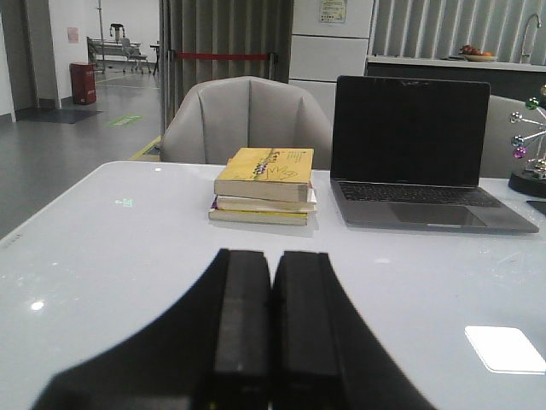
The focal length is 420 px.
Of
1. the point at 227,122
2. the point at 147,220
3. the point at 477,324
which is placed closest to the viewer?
the point at 477,324

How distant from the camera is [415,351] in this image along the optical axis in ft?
1.292

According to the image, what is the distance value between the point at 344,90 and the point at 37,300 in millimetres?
616

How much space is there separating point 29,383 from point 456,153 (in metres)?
0.784

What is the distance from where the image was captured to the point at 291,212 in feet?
2.129

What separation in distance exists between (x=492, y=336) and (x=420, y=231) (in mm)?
244

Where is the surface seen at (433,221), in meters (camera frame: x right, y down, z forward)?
(0.253, 0.056, 0.665)

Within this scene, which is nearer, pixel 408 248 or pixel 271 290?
pixel 271 290

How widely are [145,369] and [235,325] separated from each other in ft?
0.073

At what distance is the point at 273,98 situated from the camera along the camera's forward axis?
1193 millimetres

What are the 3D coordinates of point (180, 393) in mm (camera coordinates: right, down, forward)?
(-14, 30, 62)

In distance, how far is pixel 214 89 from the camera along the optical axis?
1.170 metres

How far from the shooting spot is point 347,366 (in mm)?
73

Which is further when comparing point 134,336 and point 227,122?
point 227,122

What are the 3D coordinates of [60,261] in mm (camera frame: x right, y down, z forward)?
(-262, 93, 516)

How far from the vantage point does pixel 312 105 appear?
1183 millimetres

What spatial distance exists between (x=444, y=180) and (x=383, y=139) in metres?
0.150

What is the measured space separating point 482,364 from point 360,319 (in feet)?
1.200

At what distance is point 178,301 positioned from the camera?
8.9cm

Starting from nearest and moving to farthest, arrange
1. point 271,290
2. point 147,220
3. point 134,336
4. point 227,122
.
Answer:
point 134,336, point 271,290, point 147,220, point 227,122

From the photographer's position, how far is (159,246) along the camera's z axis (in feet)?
1.852

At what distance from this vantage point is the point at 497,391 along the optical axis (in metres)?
0.352

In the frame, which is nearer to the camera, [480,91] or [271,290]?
[271,290]
